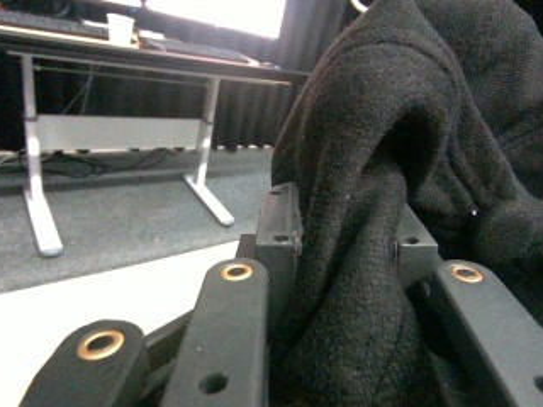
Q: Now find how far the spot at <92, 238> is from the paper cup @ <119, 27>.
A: It's about 0.82 m.
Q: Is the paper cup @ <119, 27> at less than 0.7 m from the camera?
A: No.
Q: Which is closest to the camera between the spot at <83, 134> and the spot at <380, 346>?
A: the spot at <380, 346>
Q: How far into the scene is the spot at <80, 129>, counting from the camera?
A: Estimated at 1.61 m.
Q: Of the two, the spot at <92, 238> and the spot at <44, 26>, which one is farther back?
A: The spot at <92, 238> sits farther back.
